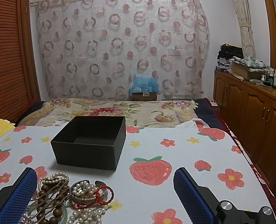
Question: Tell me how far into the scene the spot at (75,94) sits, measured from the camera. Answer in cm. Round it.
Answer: It's 226 centimetres away.

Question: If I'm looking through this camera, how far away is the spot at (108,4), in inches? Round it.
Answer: 73 inches or so.

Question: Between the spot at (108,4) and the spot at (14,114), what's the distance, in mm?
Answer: Approximately 1733 millimetres.

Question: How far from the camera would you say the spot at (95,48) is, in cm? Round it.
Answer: It's 204 centimetres away.

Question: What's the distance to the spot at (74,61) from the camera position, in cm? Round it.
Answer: About 209 centimetres.

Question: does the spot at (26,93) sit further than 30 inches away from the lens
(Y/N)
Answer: Y.

